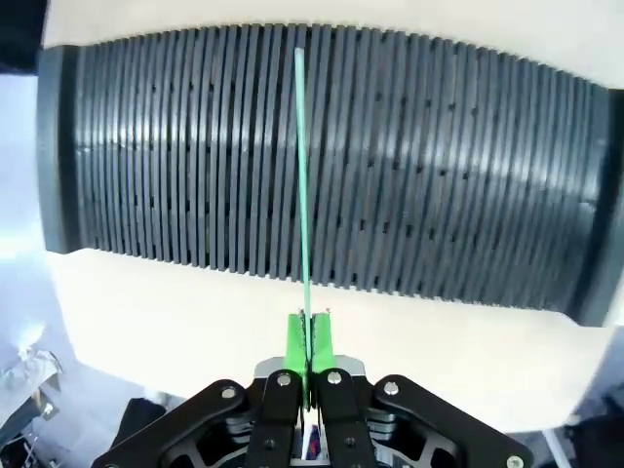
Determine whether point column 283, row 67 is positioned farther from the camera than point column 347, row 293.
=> no
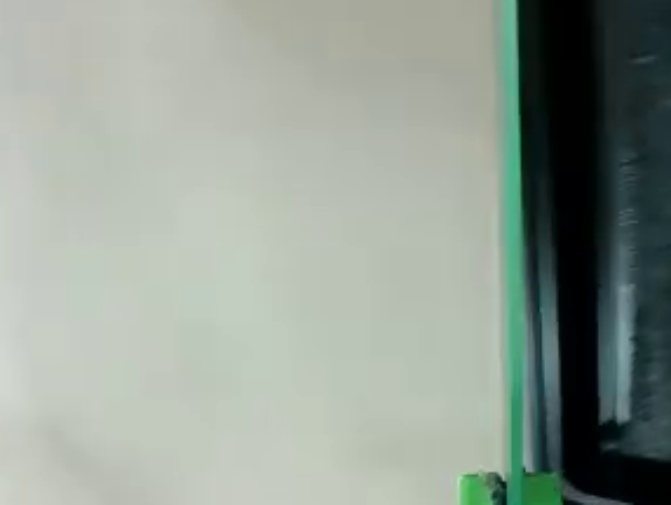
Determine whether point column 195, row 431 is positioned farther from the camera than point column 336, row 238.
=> yes
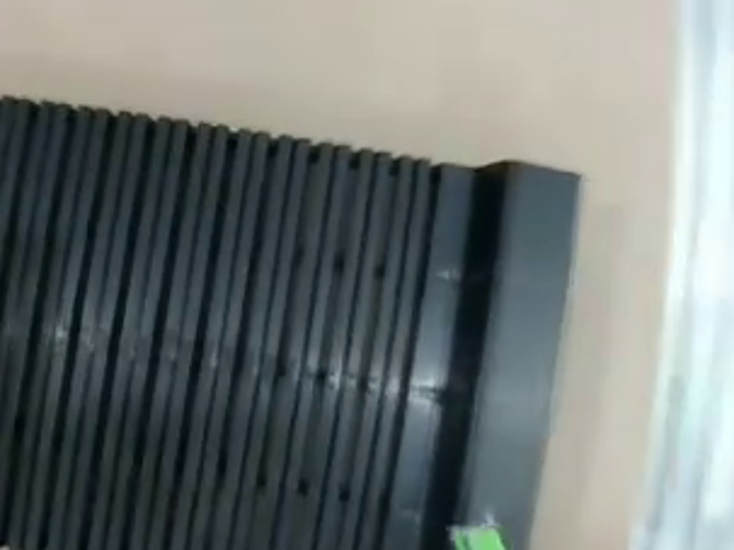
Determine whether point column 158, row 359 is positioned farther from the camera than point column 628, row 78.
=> no
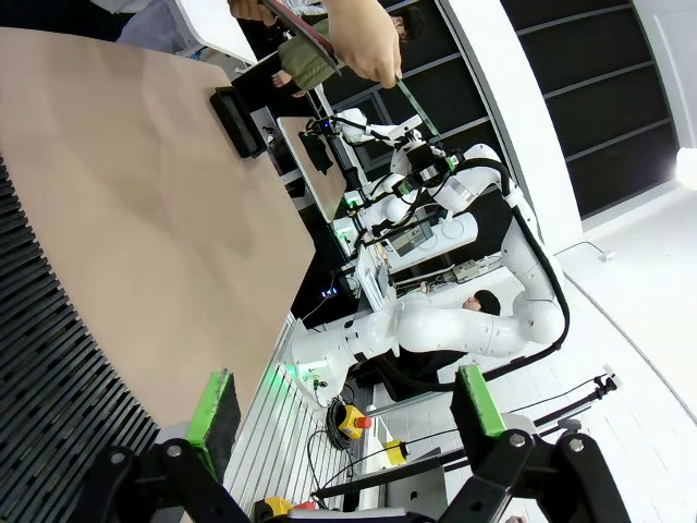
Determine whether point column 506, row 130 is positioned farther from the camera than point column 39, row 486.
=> yes
